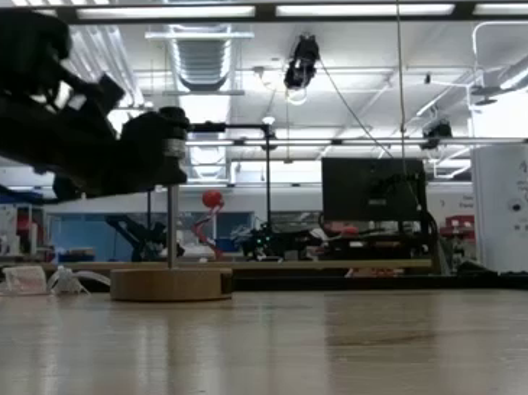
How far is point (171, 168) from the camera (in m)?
0.500
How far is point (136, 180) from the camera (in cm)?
43.4
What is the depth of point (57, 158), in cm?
43.4
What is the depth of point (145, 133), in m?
0.418
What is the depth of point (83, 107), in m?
0.460
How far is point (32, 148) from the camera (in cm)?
42.3
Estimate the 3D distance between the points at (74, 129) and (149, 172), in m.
0.090
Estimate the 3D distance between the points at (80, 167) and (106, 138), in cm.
4.1
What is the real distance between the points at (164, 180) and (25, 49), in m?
0.175
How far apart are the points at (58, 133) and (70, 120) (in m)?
0.021
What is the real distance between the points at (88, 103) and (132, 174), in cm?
9.6
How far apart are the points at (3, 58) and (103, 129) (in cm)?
10.5
